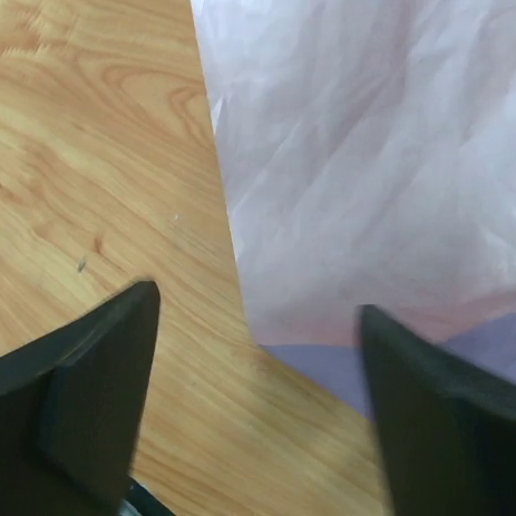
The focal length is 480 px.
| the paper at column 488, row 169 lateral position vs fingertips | Right: 3 inches. |
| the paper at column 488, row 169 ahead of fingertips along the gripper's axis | 2 inches. |
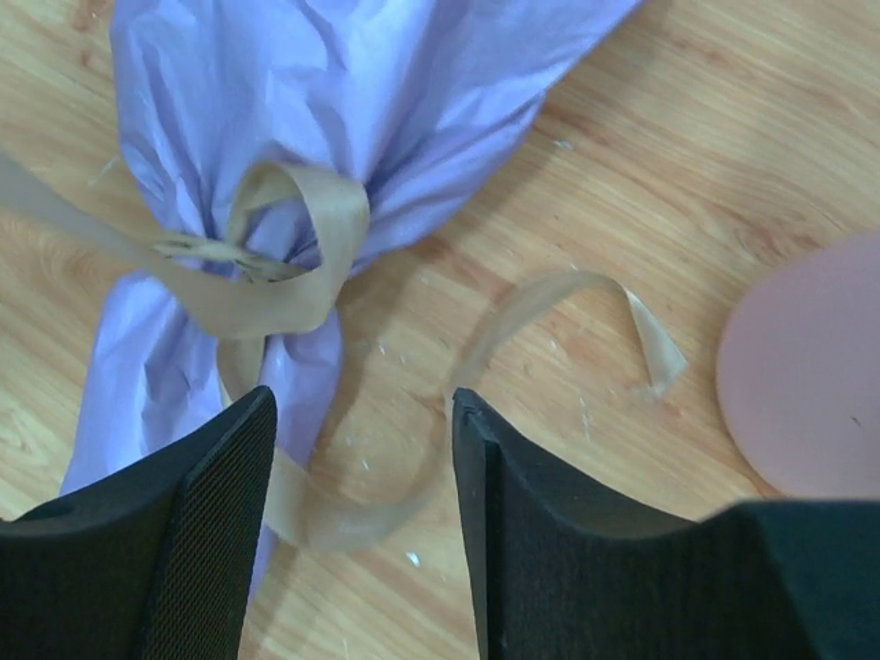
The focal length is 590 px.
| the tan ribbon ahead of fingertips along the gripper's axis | 3 inches. |
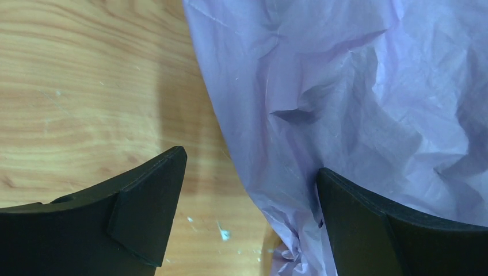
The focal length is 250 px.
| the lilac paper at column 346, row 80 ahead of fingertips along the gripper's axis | 2 inches. |
